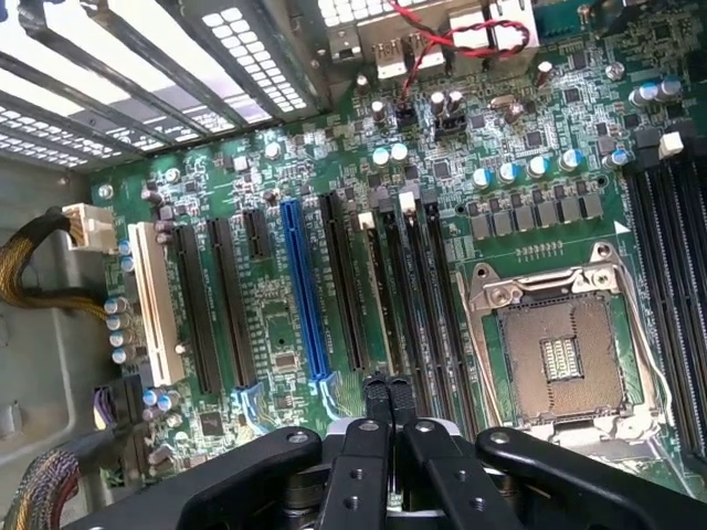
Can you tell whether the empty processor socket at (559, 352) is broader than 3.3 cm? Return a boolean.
true
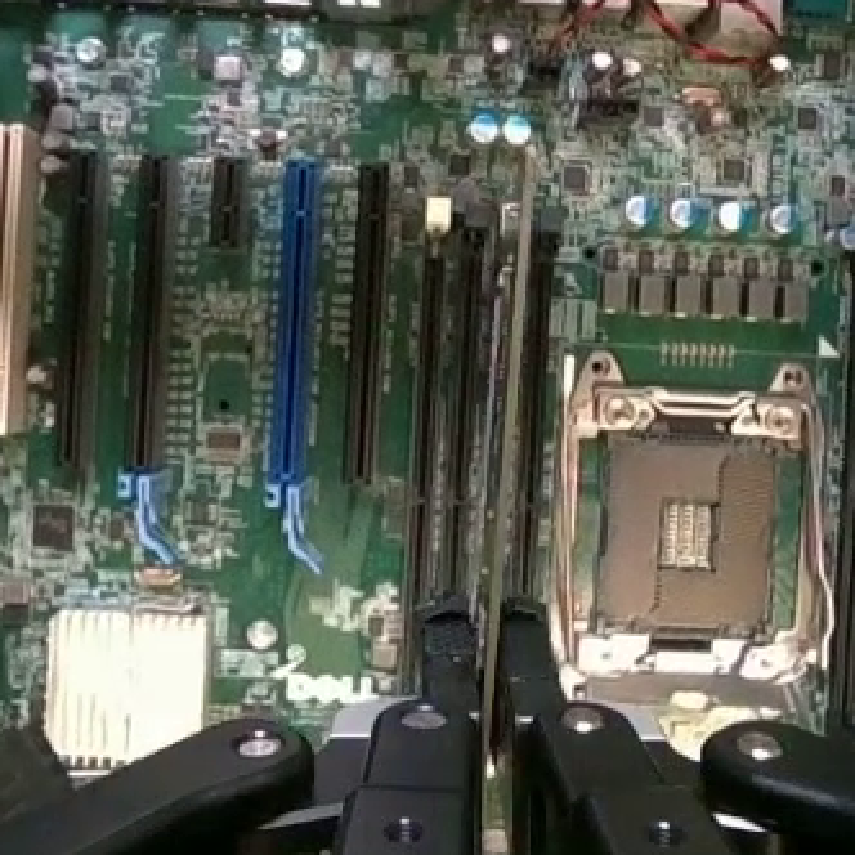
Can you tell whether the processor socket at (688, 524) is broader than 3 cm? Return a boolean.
true
